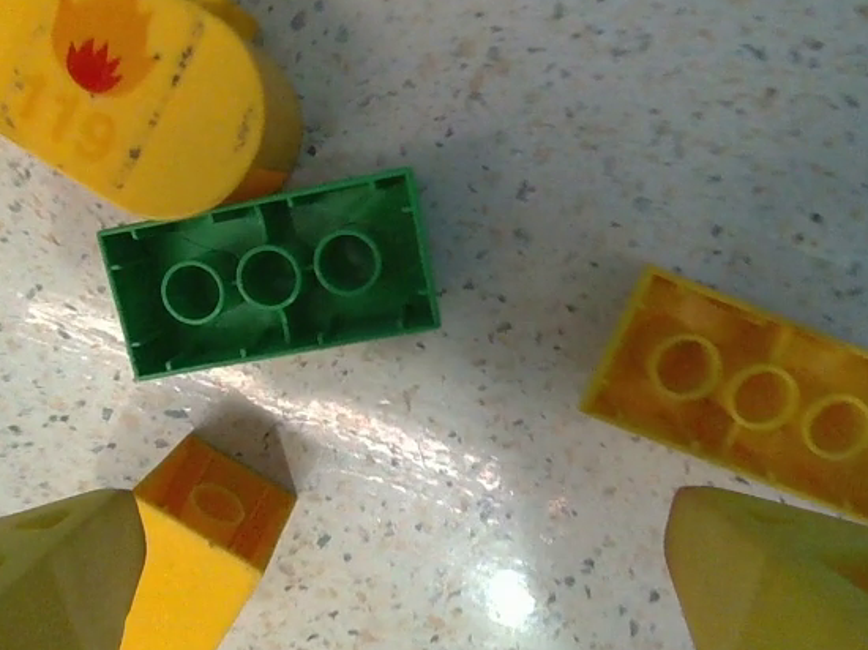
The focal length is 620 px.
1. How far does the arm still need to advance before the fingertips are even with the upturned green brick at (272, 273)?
5.0 centimetres
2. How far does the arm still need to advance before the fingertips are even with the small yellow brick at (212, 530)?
2.3 centimetres
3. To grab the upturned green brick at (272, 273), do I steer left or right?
left
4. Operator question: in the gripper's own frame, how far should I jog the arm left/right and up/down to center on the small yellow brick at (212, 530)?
left by 3.9 centimetres and down by 2.7 centimetres
